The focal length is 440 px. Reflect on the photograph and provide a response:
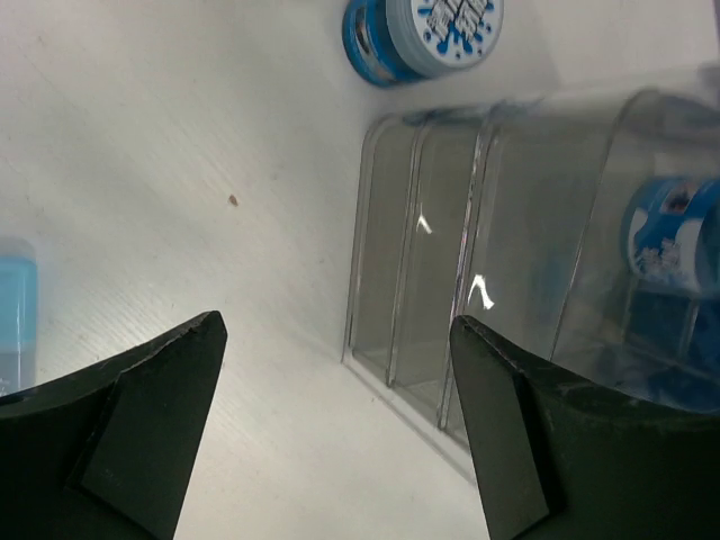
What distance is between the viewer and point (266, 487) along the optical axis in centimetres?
31.9

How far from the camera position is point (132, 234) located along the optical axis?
0.24 m

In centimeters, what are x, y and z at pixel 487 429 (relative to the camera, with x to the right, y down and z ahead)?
(3.4, 3.9, 11.1)

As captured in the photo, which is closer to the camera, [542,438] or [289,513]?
[542,438]

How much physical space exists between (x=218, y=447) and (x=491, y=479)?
23.3 centimetres

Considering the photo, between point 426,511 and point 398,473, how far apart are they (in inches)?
2.49

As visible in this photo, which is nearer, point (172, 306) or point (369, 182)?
point (172, 306)

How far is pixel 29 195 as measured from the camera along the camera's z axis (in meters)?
0.22

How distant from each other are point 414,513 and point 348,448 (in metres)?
0.11

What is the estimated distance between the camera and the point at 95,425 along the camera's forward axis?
78 millimetres

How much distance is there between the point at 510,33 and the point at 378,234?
0.622 ft

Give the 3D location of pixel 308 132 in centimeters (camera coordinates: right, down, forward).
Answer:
(-2.7, -8.9, 27.6)

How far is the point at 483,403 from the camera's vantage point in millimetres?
114

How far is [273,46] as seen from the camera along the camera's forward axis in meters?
0.26

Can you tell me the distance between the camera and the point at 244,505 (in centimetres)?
31.5

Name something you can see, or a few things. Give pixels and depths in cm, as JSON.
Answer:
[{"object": "desk", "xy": [170, 169], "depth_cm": 24.4}]

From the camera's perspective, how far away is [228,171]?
259mm

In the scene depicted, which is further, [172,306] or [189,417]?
[172,306]
